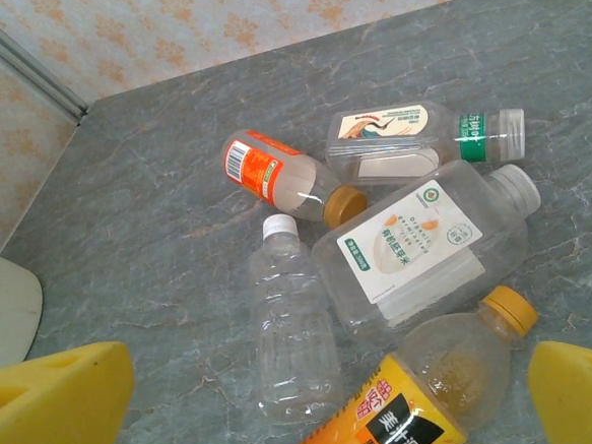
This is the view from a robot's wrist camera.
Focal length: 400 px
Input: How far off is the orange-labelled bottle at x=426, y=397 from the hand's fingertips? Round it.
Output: 15 cm
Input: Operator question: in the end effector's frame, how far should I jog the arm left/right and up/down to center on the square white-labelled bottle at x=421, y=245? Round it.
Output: 6 cm right, 7 cm down
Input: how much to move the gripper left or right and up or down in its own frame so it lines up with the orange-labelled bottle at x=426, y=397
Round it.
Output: 5 cm right, 11 cm down
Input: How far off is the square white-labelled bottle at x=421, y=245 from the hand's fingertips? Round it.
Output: 19 cm
